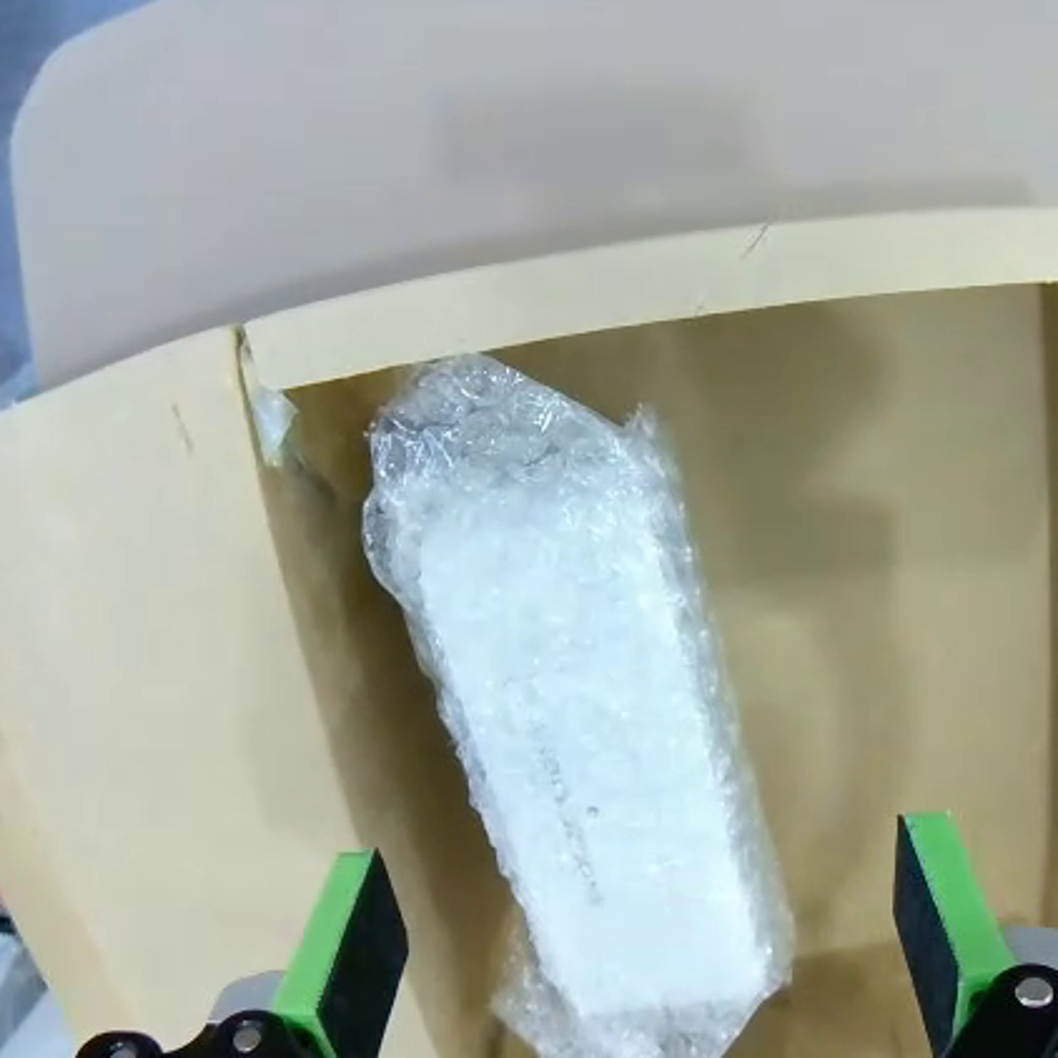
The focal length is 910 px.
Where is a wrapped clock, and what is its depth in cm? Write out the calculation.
Location: (570, 735)
Endpoints: (456, 757), (728, 687)
Span in pixels = sqrt((728 - 456)**2 + (757 - 687)**2) = 281 px
Physical span ~ 5.8 cm
Depth = focal length * physical span / span in pixels = 910 * 5.8 / 281 = 18.8 cm
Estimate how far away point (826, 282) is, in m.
0.141
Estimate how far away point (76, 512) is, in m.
0.176
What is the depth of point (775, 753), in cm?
26.5
